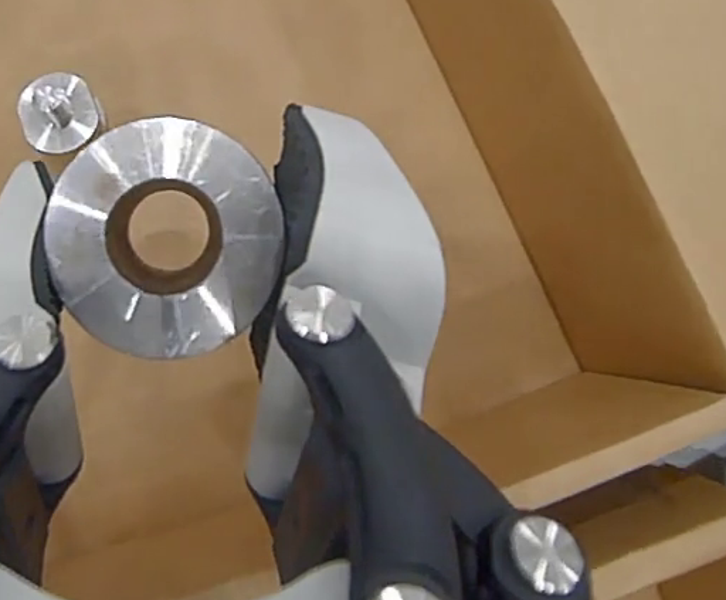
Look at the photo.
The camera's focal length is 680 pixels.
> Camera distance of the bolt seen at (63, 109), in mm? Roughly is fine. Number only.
175
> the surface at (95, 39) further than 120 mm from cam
yes
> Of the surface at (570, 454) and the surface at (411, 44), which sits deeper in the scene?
surface at (411, 44)
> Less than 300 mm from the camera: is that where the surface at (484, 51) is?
yes
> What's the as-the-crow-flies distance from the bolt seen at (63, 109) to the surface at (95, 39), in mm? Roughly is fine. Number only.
65
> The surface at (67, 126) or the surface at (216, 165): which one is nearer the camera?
surface at (216, 165)
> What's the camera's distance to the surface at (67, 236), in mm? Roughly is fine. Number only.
101
